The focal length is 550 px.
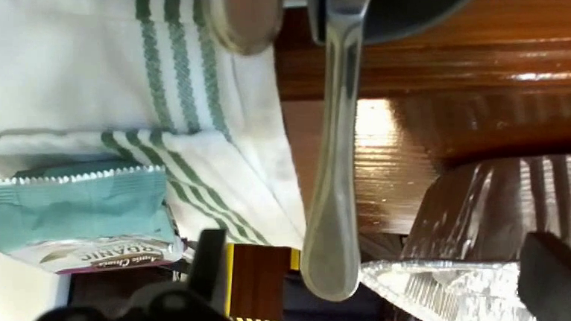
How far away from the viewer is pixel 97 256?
0.32 metres

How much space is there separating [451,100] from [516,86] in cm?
2.5

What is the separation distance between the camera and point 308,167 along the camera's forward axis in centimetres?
30.9

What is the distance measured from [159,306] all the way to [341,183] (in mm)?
74

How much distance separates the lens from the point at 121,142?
0.828ft

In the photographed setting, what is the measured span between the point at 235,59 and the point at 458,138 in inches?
4.59

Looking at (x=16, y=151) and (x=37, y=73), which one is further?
(x=16, y=151)

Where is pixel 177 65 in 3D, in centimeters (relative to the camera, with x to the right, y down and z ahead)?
(-4.5, -3.9, 22.8)

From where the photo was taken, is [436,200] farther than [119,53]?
Yes

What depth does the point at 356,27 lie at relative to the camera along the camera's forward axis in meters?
0.17

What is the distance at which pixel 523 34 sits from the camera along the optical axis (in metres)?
0.22

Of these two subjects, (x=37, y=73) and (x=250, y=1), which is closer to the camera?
(x=250, y=1)

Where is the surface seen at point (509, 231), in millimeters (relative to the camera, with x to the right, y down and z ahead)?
(96, 31, 236)

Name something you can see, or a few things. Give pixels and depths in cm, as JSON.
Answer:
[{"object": "green-striped towel", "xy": [62, 47], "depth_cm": 23.1}, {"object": "knife", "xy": [339, 143], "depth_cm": 16.9}, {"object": "teal packet", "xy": [77, 210], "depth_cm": 25.4}]

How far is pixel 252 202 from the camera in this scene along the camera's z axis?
0.34 metres

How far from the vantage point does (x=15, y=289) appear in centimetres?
317.6

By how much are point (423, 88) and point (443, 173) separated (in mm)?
93

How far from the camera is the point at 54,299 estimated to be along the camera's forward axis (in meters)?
3.53
